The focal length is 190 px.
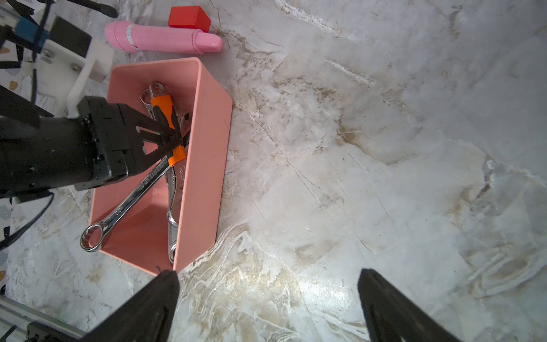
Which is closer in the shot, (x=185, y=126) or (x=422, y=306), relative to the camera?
(x=422, y=306)

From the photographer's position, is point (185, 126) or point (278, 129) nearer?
point (278, 129)

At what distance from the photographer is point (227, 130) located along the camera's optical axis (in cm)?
28.3

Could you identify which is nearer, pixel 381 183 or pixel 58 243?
pixel 381 183

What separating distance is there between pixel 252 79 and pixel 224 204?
0.578 feet

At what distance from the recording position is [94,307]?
374mm

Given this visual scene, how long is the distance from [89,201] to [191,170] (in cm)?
34.8

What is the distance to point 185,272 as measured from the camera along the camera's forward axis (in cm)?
30.4

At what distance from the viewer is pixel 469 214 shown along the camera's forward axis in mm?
190

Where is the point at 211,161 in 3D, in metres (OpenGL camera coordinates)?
(-0.076, 0.010, -0.252)

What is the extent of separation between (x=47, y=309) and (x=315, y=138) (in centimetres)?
66.9

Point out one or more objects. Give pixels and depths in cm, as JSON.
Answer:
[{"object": "storage box", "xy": [206, 184], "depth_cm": 24.6}]

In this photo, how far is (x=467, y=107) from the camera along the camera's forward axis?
0.20m

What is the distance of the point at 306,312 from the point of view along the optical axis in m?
0.24

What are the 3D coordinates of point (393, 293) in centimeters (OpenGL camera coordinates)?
(4.9, -4.5, -7.5)

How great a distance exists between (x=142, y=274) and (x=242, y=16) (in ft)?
1.42

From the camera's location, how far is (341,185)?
0.764ft

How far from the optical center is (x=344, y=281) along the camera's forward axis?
8.88 inches
